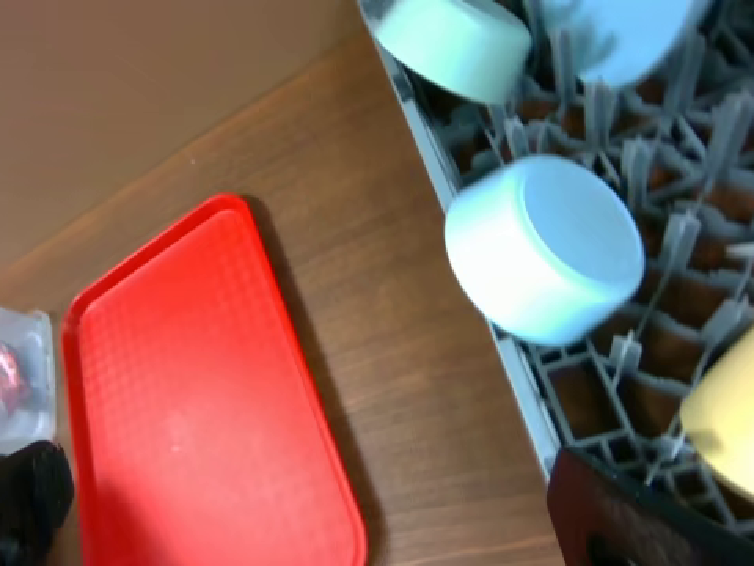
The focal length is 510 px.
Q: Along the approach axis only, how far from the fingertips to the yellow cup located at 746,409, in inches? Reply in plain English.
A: Only counting the approach direction, the yellow cup located at 746,409 is forward of the fingertip plane by 4.7 in.
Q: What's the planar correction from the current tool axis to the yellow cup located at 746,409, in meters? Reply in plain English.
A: In the gripper frame, pointing the fingers straight at the yellow cup located at 746,409 calls for a shift of 0.207 m right and 0.081 m down.
